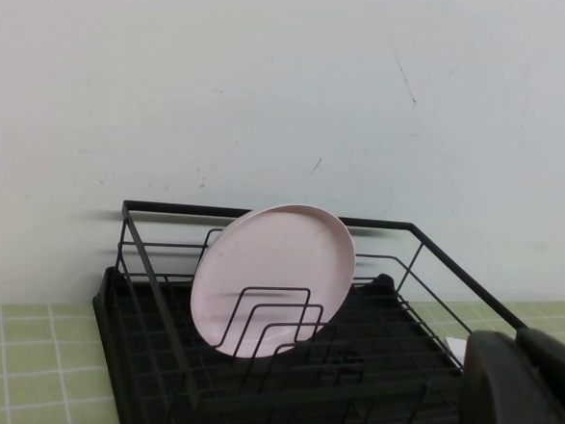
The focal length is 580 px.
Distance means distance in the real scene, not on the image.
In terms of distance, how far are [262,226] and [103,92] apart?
0.213 metres

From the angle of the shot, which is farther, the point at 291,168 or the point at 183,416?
the point at 291,168

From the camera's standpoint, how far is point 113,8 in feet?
1.864

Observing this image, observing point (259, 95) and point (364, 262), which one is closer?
point (259, 95)

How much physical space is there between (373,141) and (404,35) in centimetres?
13.6

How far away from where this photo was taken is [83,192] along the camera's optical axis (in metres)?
0.644

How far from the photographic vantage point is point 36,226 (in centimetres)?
64.1

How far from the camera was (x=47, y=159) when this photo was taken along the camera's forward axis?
0.612 m

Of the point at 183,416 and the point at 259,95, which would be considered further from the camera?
the point at 259,95

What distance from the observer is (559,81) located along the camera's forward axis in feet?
2.739

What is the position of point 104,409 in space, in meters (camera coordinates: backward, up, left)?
(-0.540, -0.183, 0.165)

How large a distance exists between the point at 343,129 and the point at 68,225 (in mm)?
348

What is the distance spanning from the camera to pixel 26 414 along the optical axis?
511 millimetres

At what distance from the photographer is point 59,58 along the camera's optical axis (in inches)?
22.50

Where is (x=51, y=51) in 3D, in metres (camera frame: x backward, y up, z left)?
(-0.566, 0.154, 0.222)

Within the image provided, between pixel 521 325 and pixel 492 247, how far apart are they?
0.322 meters

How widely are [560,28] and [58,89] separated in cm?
63.8

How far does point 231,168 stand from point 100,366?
0.268m

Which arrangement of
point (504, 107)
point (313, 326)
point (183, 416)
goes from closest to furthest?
point (183, 416) < point (313, 326) < point (504, 107)

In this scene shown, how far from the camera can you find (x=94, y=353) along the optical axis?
0.600 m

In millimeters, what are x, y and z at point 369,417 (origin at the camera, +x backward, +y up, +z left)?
(-617, -219, -92)

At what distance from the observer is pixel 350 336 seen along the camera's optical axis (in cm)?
74.2

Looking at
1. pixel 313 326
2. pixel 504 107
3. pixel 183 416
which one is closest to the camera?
pixel 183 416
